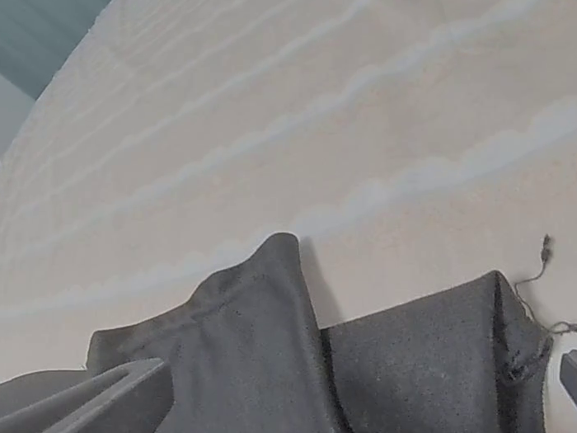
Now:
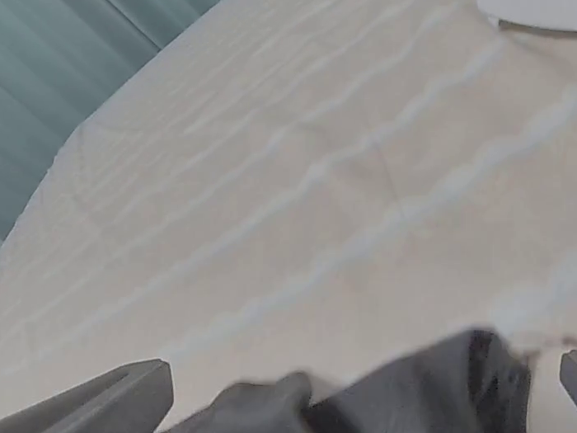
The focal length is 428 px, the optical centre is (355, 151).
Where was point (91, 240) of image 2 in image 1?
[126, 81]
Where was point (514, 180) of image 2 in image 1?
[575, 7]
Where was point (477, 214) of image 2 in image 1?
[531, 36]
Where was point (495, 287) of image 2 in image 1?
[543, 101]
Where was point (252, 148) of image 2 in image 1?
out of view
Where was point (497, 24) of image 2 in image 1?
out of view
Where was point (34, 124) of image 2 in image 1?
out of view
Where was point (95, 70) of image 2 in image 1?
out of view
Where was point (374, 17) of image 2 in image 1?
out of view
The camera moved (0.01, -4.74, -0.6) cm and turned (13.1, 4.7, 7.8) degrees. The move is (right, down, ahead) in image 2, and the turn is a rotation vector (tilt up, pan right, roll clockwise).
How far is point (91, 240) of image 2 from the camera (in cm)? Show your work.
In image 1: (126, 81)
Lens distortion: too large to triangulate
Depth ≈ 50.2 cm
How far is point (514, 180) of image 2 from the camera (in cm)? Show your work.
In image 1: (575, 7)
Lens distortion: too large to triangulate
Depth ≈ 19.6 cm
